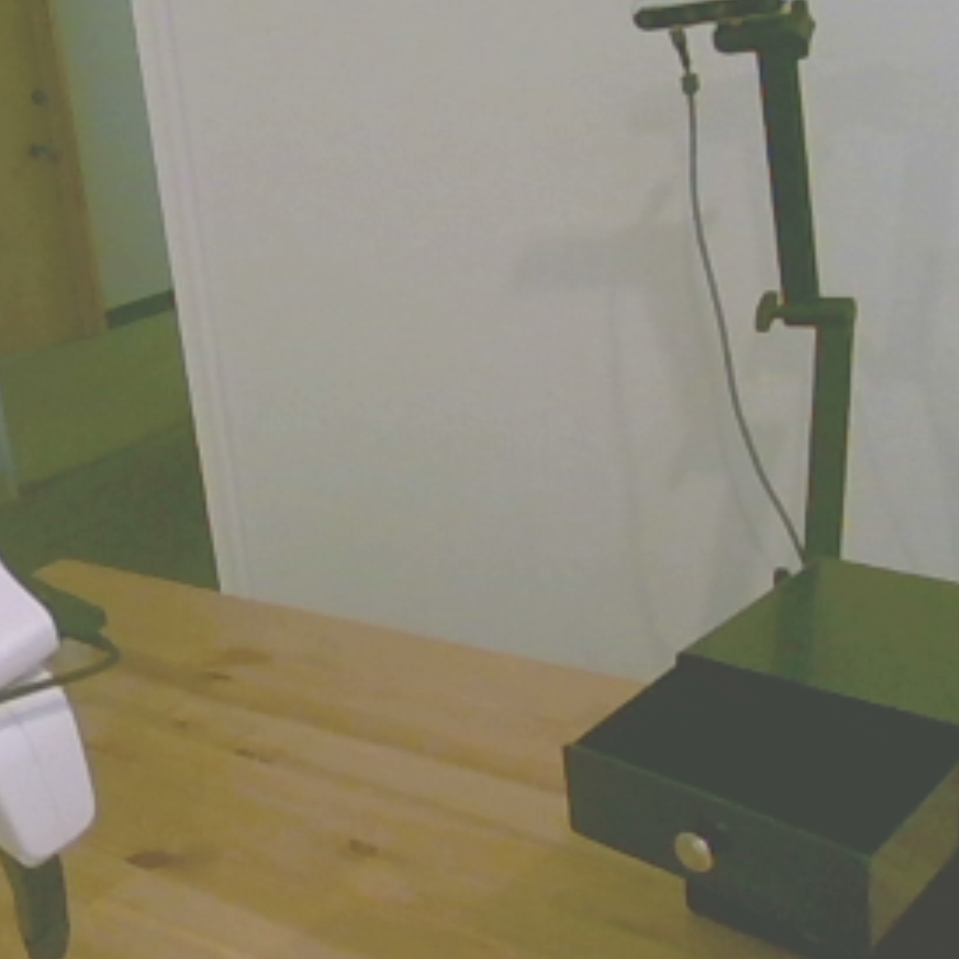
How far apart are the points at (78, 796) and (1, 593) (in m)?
0.092
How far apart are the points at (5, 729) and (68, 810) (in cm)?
4.9
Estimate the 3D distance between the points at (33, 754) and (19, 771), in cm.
0.9
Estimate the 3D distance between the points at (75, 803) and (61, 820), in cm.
0.9
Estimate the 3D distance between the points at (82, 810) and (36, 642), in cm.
7.8
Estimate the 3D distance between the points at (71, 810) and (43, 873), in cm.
7.1
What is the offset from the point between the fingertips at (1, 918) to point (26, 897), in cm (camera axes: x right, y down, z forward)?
2.4, -3.3, -6.3
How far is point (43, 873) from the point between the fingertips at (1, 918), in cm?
8.1
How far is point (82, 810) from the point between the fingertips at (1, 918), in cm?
14.9
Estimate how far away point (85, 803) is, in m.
0.593
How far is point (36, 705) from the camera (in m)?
0.578
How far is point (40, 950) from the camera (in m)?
0.657
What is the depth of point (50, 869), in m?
0.643
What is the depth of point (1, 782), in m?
0.566
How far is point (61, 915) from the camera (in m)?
0.659
